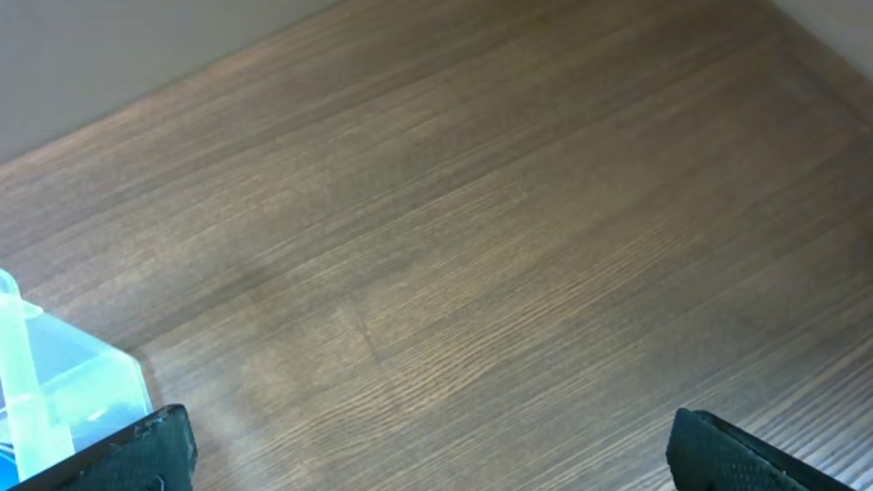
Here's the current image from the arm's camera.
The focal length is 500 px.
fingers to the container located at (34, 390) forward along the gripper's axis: 11.0cm
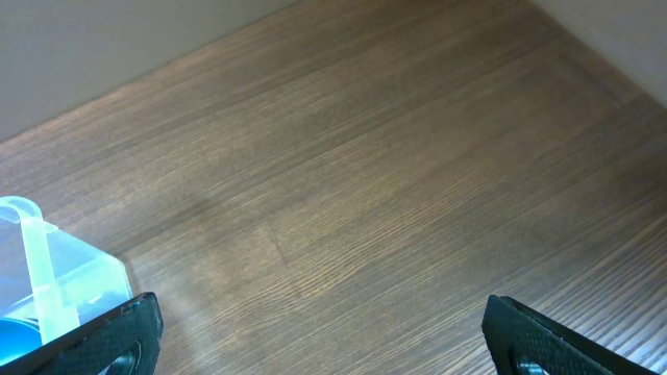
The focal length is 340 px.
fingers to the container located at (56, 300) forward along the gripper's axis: 10.2cm
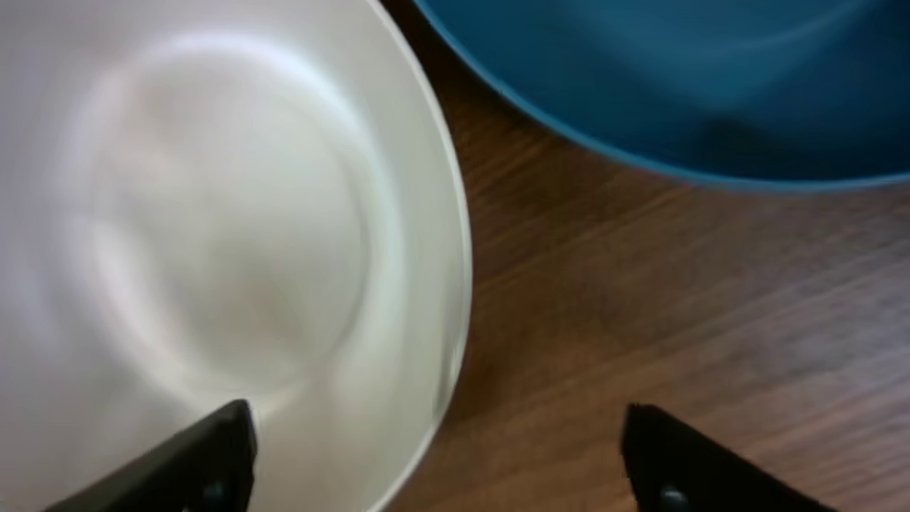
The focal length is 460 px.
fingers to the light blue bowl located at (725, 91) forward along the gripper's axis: 7.6cm
